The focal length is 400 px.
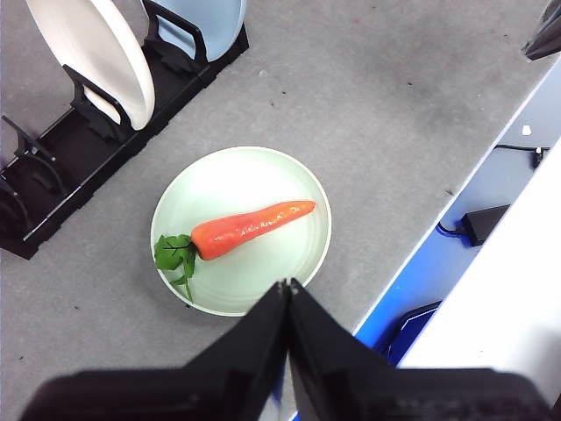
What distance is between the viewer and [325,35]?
0.58 meters

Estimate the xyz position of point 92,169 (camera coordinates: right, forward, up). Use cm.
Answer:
(-24.3, 50.1, 5.2)

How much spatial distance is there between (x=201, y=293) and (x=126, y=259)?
0.10 metres

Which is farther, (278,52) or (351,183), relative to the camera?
(278,52)

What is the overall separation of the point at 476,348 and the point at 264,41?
1.582 feet

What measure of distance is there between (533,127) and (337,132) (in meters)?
1.16

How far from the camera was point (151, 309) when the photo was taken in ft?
1.44

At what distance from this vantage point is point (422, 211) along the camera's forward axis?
0.46 m

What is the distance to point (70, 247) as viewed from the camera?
475 mm

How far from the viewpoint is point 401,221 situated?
1.489 feet

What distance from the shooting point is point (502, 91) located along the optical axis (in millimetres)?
515

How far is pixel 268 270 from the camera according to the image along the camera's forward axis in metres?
0.44

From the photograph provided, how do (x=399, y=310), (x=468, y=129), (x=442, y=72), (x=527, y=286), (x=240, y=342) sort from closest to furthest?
(x=240, y=342), (x=527, y=286), (x=468, y=129), (x=442, y=72), (x=399, y=310)

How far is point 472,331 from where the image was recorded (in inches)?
15.20

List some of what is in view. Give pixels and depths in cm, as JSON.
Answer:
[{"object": "plate", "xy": [257, 270], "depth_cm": 44.1}]

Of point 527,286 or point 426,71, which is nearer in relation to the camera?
point 527,286

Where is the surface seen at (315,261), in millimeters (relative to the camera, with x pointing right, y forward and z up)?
(30, 426, -54)

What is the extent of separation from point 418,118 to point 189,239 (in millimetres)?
321
